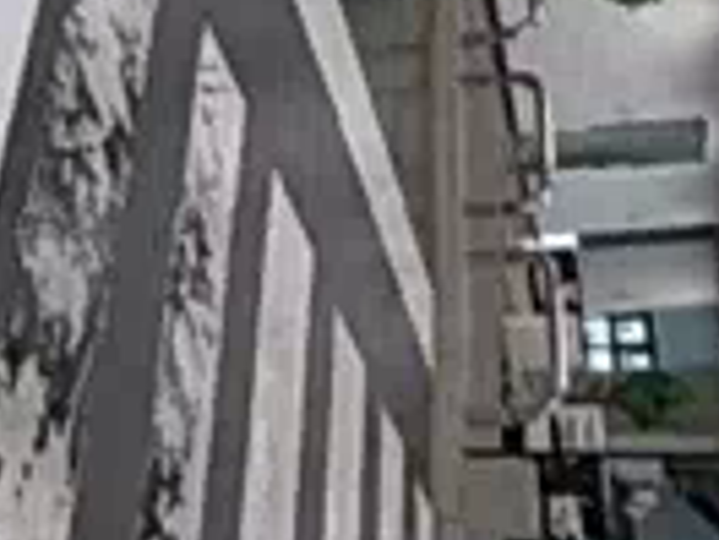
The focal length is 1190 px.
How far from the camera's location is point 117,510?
2507 millimetres

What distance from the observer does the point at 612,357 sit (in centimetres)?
1299.3

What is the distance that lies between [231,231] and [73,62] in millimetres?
1070

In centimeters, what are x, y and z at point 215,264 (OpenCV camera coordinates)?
(-41.1, -1.6, 328.3)

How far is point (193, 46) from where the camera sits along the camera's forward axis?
128.44 inches

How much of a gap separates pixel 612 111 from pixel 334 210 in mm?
7239

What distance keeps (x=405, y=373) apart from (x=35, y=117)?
4110mm

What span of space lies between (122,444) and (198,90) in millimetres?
1133

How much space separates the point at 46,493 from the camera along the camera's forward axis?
2183mm

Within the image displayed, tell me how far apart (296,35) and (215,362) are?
1.72 metres

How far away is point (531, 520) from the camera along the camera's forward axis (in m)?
7.04

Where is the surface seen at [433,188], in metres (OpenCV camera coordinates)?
(0.409, -0.501, 7.385)

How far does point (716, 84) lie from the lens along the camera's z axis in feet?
37.72

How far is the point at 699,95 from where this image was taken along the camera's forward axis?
1156.9cm

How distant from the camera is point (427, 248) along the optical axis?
727.4 centimetres

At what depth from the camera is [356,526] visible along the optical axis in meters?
4.77

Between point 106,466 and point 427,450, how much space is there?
4317 millimetres

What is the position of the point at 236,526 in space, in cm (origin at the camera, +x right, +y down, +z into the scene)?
(-34.9, 70.9, 328.1)
